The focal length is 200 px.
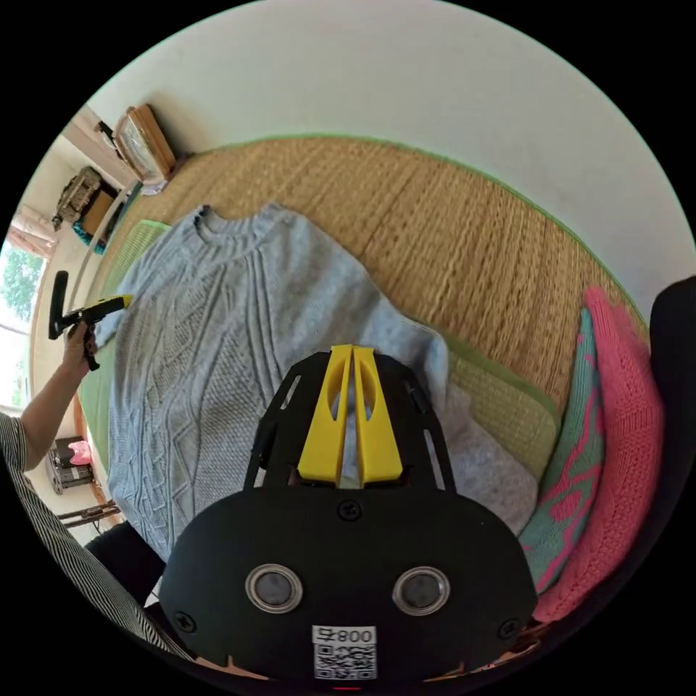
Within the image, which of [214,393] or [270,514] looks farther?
[214,393]

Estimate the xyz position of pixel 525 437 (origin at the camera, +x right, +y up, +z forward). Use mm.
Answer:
(180, -85, 152)

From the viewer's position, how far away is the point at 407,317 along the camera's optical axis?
0.183 meters

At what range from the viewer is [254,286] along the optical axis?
0.199 meters

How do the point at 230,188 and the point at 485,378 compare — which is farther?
the point at 230,188

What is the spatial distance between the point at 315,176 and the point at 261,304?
20.1cm

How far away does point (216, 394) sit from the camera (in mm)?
193

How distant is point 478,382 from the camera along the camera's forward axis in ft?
0.548

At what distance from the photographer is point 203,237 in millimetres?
228

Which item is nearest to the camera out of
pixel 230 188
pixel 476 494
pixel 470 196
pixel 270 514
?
pixel 270 514

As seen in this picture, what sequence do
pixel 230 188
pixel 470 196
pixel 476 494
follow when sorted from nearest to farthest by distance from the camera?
pixel 476 494 < pixel 470 196 < pixel 230 188

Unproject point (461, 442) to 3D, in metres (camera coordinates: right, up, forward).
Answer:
(0.097, -0.076, 0.151)

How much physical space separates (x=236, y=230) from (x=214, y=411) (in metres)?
0.232

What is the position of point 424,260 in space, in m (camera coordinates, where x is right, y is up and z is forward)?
(0.076, 0.096, 0.188)

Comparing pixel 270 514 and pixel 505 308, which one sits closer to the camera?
pixel 270 514

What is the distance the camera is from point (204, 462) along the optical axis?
0.193 m

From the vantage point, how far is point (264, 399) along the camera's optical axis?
0.185m

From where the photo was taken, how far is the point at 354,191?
205 mm

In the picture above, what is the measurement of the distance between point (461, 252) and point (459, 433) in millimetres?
181

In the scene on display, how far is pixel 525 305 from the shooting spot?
6.68 inches

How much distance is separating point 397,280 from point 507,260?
138mm

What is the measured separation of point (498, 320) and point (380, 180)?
0.219 metres

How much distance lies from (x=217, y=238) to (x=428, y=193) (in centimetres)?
28.7
